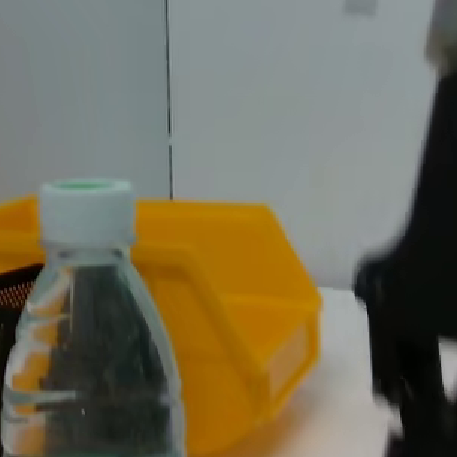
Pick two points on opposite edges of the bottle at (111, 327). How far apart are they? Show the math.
Real size ≈ 4.8 cm
Edges: (18, 327), (165, 327)
Size in the image = 165 − 18 = 147 px
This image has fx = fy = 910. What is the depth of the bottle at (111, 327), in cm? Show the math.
Depth = focal length × real size ÷ size in the image = 910 × 4.8 ÷ 147 = 29.7 cm
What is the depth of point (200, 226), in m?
0.62
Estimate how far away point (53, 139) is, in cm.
78.4
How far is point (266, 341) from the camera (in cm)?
58.8
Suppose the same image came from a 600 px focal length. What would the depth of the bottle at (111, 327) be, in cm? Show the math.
Depth = focal length × real size ÷ size in the image = 600 × 4.8 ÷ 147 = 19.6 cm
